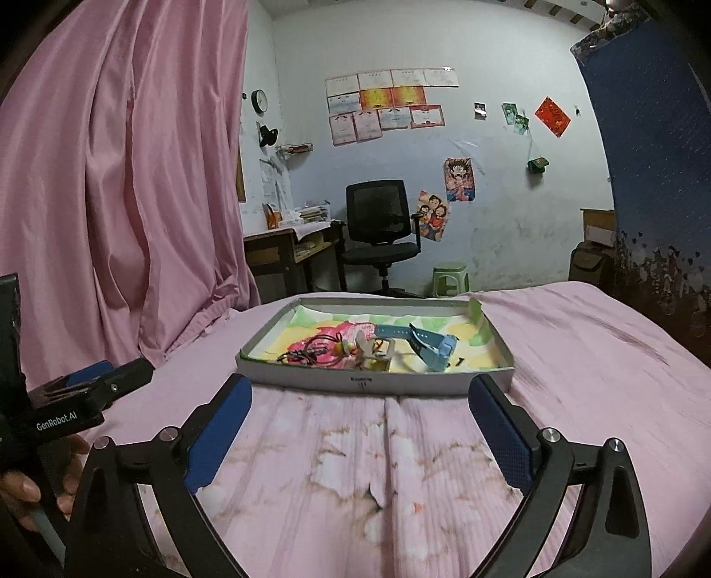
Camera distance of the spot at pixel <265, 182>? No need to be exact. 168 cm
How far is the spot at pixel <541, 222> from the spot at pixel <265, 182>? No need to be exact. 224 cm
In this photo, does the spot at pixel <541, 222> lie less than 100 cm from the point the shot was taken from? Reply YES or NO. NO
